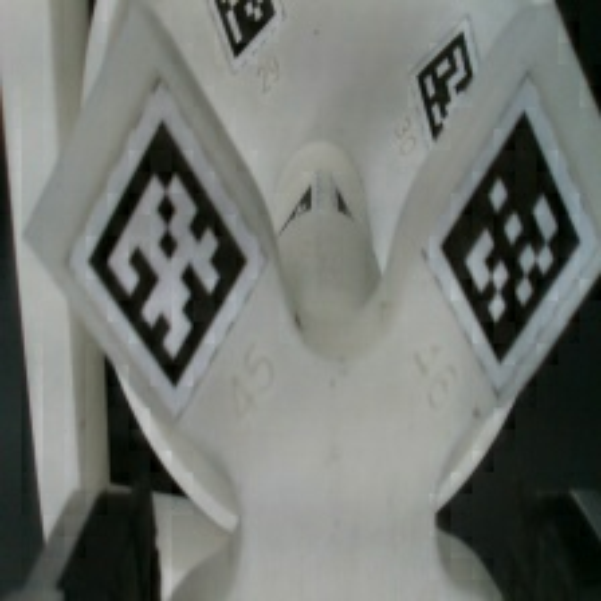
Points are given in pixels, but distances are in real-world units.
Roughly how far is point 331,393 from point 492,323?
0.105 ft

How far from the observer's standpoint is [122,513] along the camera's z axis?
2.82 inches

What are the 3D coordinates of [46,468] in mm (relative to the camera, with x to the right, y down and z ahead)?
(-119, 45, 197)

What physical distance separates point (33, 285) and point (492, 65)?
176 mm

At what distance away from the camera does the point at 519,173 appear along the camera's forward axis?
0.254 ft

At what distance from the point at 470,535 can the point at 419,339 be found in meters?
0.185

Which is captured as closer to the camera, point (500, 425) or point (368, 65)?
point (368, 65)

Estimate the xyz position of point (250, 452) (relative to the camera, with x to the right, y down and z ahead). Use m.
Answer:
(-0.011, 0.017, 0.083)

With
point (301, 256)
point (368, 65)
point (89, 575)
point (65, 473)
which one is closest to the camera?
point (89, 575)

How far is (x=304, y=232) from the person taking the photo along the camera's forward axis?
127mm

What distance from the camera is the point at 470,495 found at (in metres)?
0.231

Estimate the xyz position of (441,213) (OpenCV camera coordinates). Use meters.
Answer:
(0.025, -0.009, 0.078)

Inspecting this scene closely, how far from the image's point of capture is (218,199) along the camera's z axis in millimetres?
75

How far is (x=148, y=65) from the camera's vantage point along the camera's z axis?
0.070 metres

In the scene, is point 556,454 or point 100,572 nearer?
point 100,572

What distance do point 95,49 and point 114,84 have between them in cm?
11.1

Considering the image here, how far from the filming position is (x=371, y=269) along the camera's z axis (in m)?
0.123

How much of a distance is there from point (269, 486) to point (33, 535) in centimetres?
22.6

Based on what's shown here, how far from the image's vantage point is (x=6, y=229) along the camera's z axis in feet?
0.654

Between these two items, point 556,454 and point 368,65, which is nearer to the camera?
point 368,65

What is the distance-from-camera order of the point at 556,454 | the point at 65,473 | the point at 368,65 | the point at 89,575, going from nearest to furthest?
the point at 89,575, the point at 368,65, the point at 65,473, the point at 556,454

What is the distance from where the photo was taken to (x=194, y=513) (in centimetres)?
23.1

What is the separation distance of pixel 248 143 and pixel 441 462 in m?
0.125
